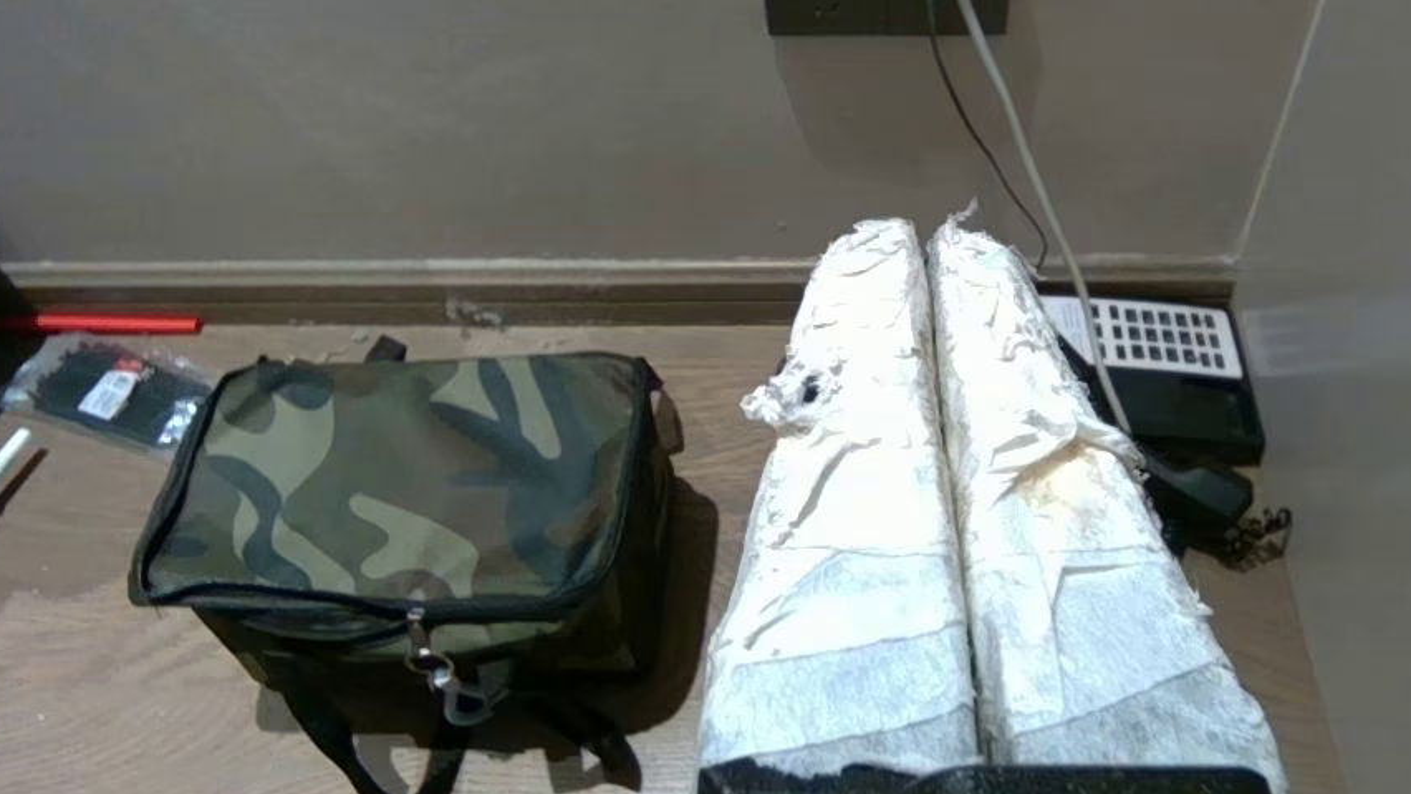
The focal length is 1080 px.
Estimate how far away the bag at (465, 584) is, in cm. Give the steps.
Real size ≈ 33.9 cm
Endpoints: (134, 564), (661, 597)
Size in the image = √((661 − 134)² + (597 − 564)²) = 528 px
Depth = focal length × real size ÷ size in the image = 1080 × 33.9 ÷ 528 = 69.3 cm
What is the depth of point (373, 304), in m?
1.024
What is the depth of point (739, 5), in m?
0.779
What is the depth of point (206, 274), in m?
1.010
